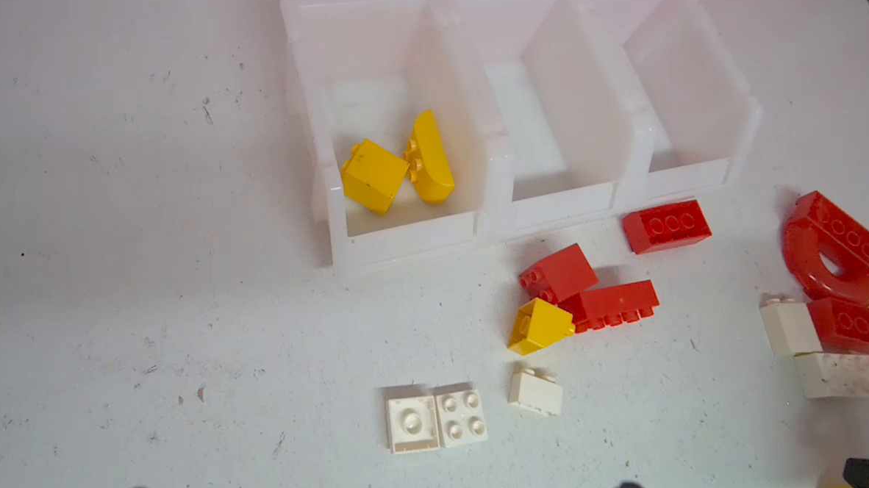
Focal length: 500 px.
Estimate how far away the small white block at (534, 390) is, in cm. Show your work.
Actual size ~ 3.8 cm
Opposite edges: (511, 384), (562, 399)
Size in pixels = sqrt((562 - 511)**2 + (399 - 384)**2) = 53 px
Distance from the camera = focal length * actual size / size in pixels = 500 * 3.8 / 53 = 35.8 cm
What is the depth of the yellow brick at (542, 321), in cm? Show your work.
Actual size ~ 4.2 cm
Opposite edges: (511, 336), (566, 311)
Size in pixels = sqrt((566 - 511)**2 + (336 - 311)**2) = 60 px
Distance from the camera = focal length * actual size / size in pixels = 500 * 4.2 / 60 = 35.0 cm
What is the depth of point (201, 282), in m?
0.343
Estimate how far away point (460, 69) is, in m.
0.352
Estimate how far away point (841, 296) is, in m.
0.438
